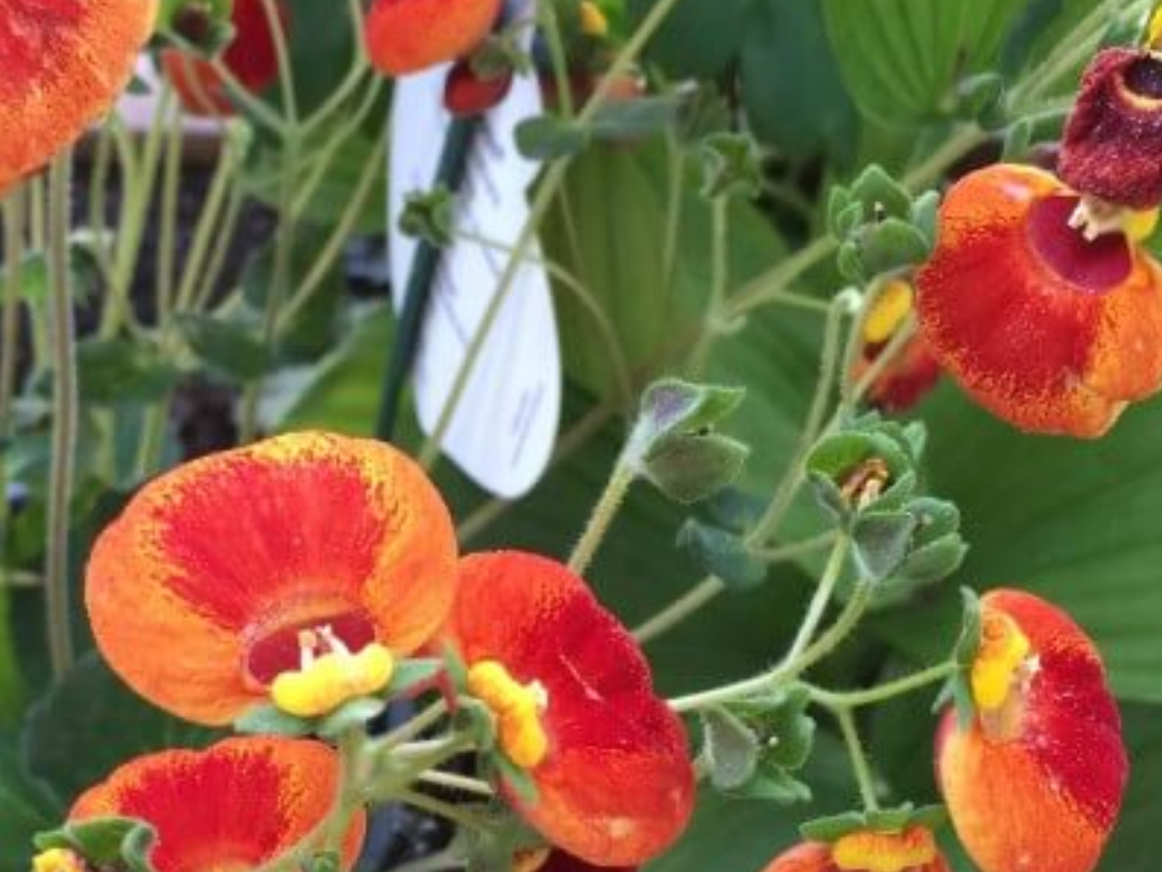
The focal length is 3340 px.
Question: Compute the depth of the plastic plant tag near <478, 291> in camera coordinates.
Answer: about 17.8in

